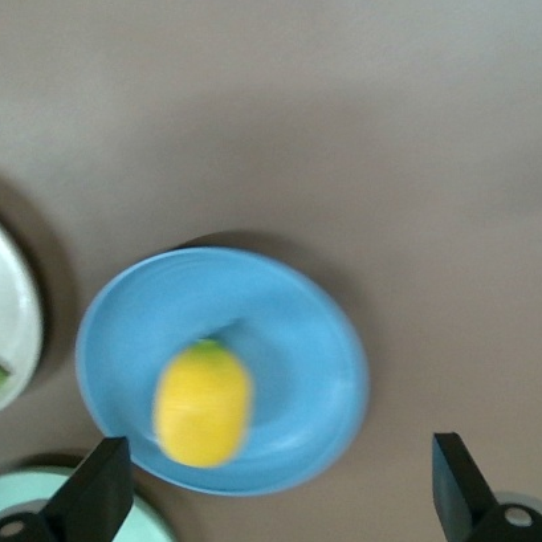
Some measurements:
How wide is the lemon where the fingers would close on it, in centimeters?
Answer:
about 6.2 cm
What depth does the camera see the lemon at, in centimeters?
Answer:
about 31.5 cm
